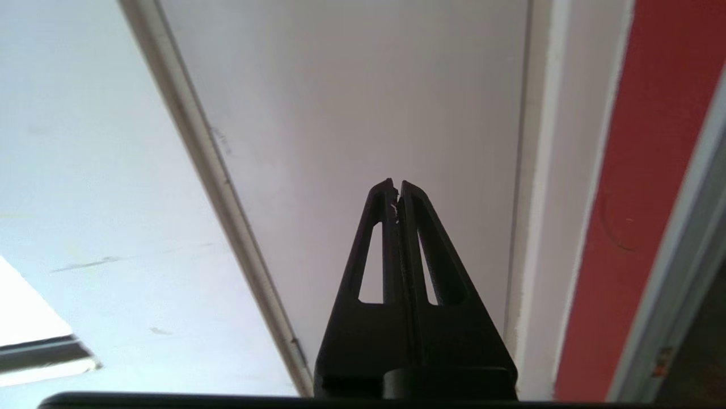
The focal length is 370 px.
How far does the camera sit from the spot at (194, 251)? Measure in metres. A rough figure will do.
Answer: About 0.65 metres.
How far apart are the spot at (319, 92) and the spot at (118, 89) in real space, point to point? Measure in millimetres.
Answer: My estimate is 271 millimetres.
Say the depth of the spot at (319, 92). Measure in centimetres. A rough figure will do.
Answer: The spot at (319, 92) sits about 54 centimetres away.
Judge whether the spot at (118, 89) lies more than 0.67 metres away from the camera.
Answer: no
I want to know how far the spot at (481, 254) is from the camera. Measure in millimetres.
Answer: Around 731 millimetres.
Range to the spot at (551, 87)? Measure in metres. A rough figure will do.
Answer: 0.55 metres, roughly.
